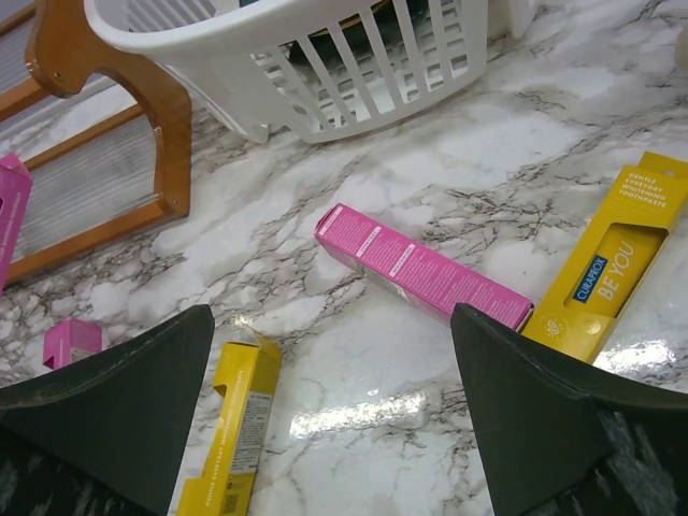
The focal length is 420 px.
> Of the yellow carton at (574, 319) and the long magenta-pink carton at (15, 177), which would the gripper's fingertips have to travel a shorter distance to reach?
The yellow carton
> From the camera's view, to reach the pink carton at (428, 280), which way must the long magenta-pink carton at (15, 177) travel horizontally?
Right
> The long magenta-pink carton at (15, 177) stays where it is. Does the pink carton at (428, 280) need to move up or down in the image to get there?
Up
